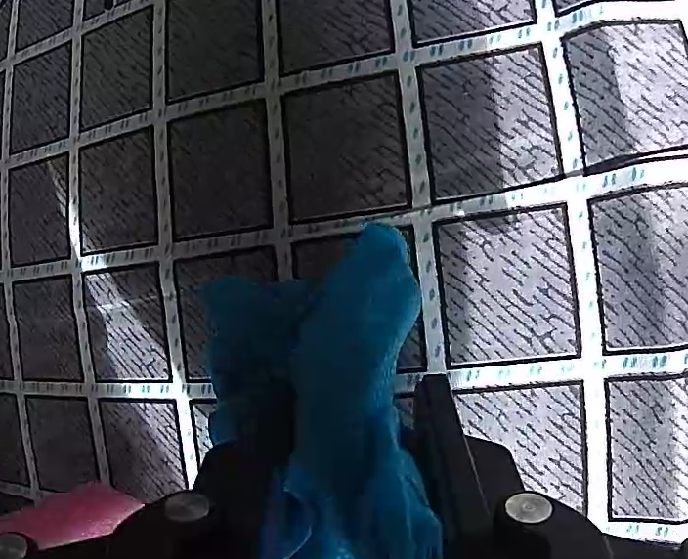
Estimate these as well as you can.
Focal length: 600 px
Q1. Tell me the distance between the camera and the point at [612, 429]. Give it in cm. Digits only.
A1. 13.4

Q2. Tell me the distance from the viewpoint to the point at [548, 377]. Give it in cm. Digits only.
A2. 14.1

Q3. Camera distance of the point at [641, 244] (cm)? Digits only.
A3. 12.9

